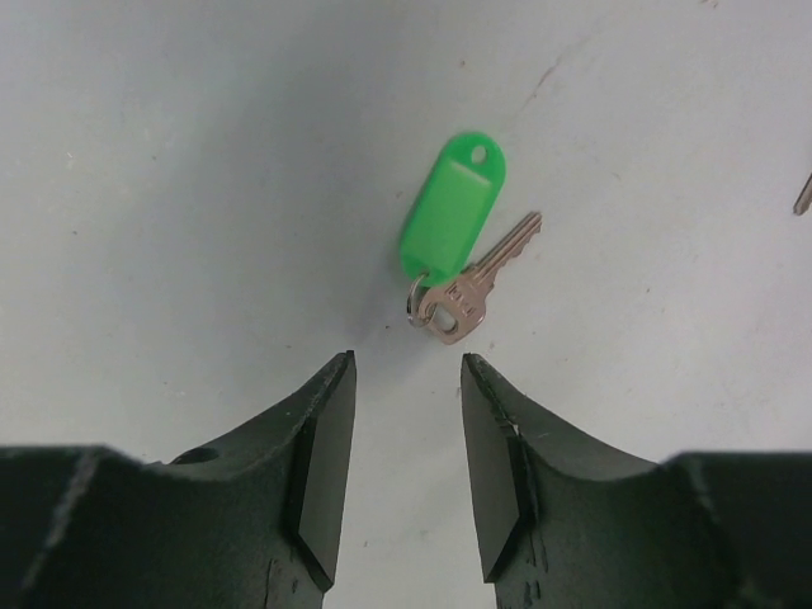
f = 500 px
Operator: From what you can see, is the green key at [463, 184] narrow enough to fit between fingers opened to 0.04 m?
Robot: Yes
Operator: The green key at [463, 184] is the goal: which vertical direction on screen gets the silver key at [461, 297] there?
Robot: Up
